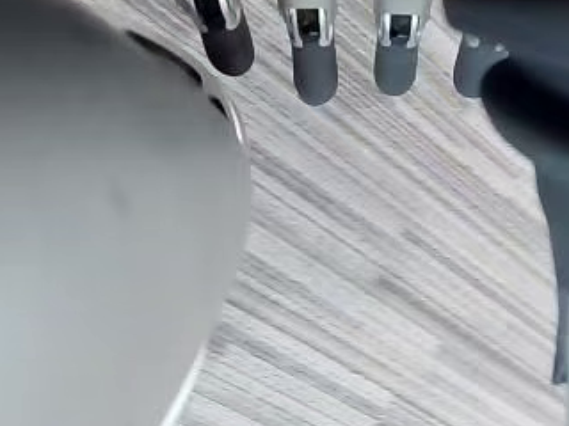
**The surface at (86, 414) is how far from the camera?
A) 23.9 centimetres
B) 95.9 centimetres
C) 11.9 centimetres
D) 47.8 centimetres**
C

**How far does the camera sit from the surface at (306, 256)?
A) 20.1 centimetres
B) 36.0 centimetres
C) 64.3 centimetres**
C

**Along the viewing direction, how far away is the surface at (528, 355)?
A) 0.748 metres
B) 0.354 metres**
A

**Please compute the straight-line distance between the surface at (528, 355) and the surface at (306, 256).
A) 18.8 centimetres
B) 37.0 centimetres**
B

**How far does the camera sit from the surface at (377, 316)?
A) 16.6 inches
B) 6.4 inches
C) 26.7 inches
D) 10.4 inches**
C

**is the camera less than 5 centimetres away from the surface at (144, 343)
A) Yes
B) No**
B

